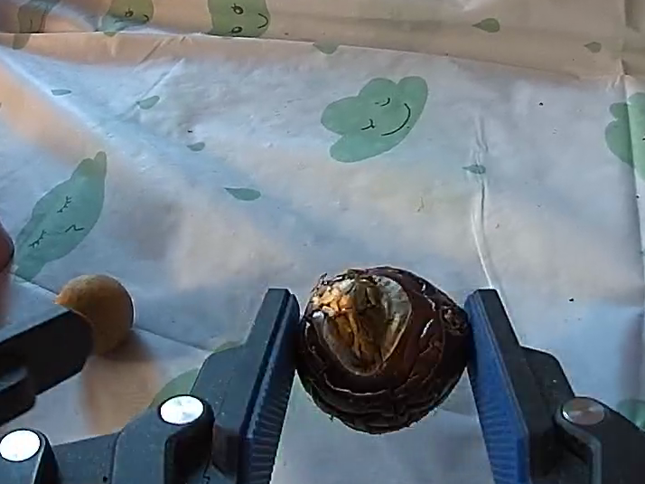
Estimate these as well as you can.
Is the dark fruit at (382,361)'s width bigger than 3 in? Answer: No.
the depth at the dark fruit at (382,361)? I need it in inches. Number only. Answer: 4.0
